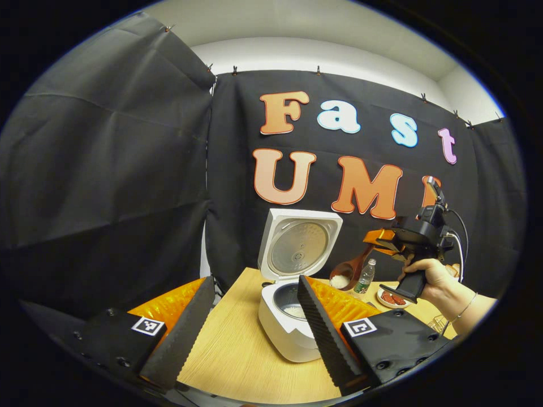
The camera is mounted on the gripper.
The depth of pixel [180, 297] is 0.096 m.
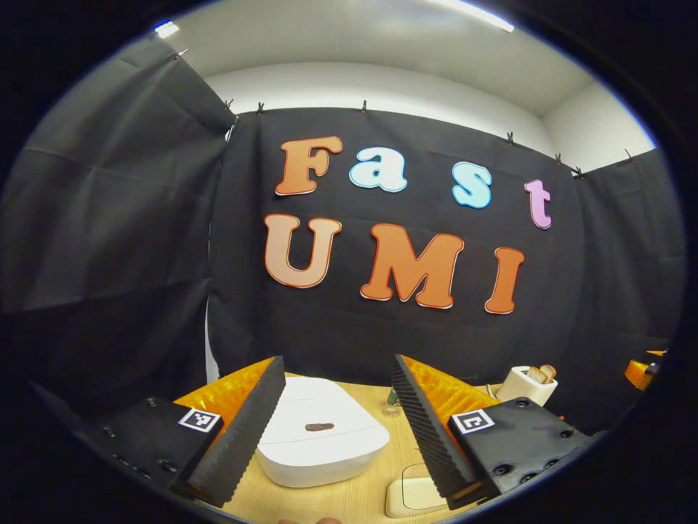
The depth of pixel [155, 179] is 0.539 m.
